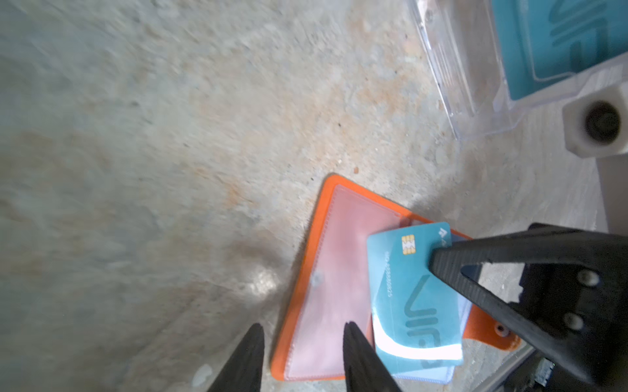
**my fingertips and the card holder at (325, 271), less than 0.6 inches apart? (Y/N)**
N

